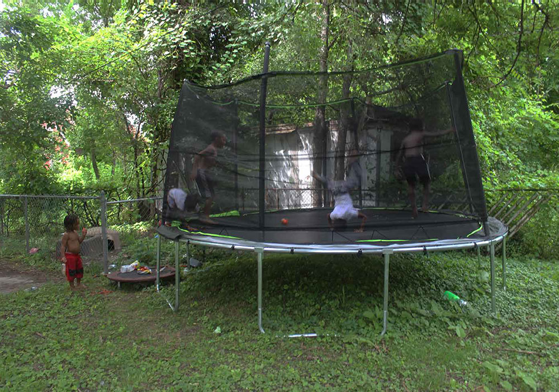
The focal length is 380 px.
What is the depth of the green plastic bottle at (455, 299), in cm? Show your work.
Edges: (443, 292), (467, 305)
True size ≈ 25.6 cm
Size in the image = √((467 − 443)² + (305 − 292)²) = 27 px
Distance = focal length × true size ÷ size in the image = 380 × 25.6 ÷ 27 = 360.3 cm
